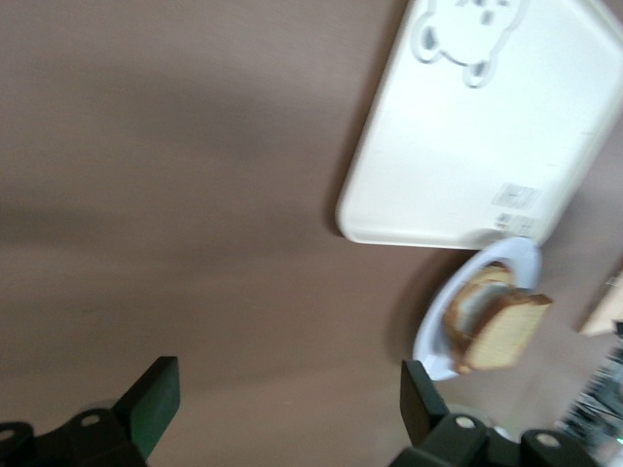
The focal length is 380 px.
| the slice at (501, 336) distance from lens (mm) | 461 |
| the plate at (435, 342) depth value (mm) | 486 |
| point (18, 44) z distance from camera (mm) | 173 |
